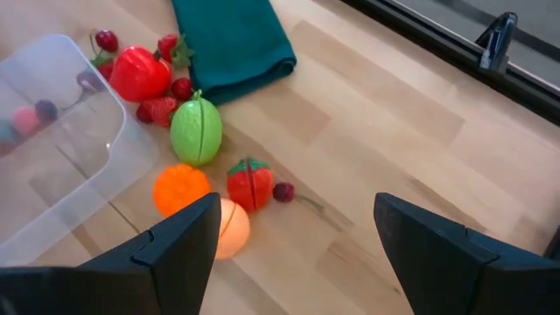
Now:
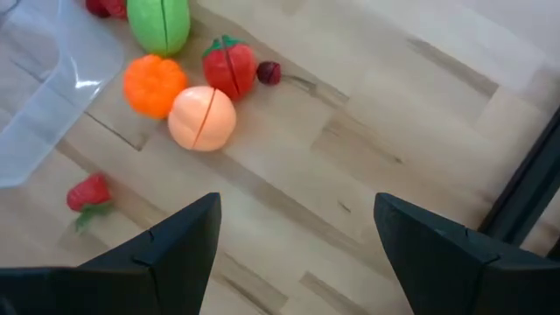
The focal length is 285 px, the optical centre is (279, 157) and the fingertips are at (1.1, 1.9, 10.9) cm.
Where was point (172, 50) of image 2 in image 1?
[203, 161]
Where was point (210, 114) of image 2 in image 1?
[229, 228]
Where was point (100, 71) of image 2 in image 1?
[133, 168]
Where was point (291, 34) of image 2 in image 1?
[307, 161]
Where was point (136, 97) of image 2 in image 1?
[163, 200]
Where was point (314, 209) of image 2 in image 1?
out of view
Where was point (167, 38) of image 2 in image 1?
[201, 152]
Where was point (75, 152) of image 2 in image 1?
[88, 238]
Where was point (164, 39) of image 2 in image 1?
[197, 152]
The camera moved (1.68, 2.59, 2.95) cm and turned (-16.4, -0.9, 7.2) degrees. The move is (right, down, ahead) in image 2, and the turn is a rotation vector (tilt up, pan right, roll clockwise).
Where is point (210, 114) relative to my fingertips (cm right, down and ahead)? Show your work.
Same point in image 1: (229, 228)
Lens distortion: small
Corrected for the turn = (229, 228) rotated by (16.4, 0.9, -7.2) degrees = (239, 150)
Disparity in y = 150 - 114 = 36 px
Pixels from centre = 150 - 157 = -7 px
Depth = (focal length * move down - pixels from centre * move ahead) / disparity = (285 * 2.59 - (-7) * 2.95) / 36 = (738.15 - (-20.65)) / 36 = 758.8 / 36 = 21.1 cm
Right of the camera = (x - centre x) * depth / focal length = (210 - 279) * 21.1 / 285 = -5.1 cm
Down from the camera = (y - centre y) * depth / focal length = (114 - 157) * 21.1 / 285 = -3.2 cm
Offset = (right, down, depth) - fingertips = (-5.1, -3.2, 21.1) - (1.1, 1.9, 10.9) = (-6.2, -5.1, 10.2) cm
Between the fingers? no
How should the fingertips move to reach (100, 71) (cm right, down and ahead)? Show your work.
Same point in image 1: (133, 168)
Lens distortion: small
Corrected for the turn = (133, 168) rotated by (16.4, 0.9, -7.2) degrees = (133, 104)
Disparity in x = 133 - 100 = 33 px
Pixels from centre = 133 - 279 = -146 px
Depth = (focal length * move right - pixels from centre * move ahead) / disparity = (285 * 1.68 - (-146) * 2.95) / 33 = (478.8 - (-430.7)) / 33 = 909.5 / 33 = 27.6 cm
Right of the camera ~ -17.6 cm
Down from the camera ~ -8.4 cm
Offset = (right, down, depth) - fingertips = (-17.6, -8.4, 27.6) - (1.1, 1.9, 10.9) = (-18.7, -10.3, 16.7) cm
Between the fingers? no
